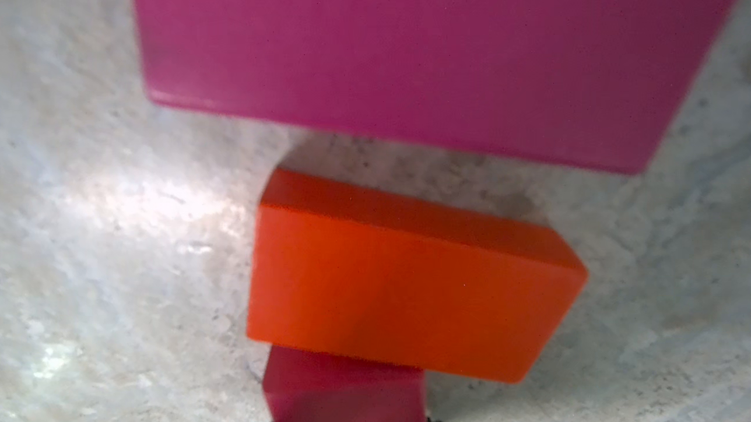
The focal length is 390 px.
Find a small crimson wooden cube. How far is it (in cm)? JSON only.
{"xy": [343, 419], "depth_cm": 7.9}
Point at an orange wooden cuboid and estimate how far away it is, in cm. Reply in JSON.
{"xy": [404, 292], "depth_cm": 6.5}
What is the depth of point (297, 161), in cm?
6.6
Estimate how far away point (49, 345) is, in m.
0.085
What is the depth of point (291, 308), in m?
0.066
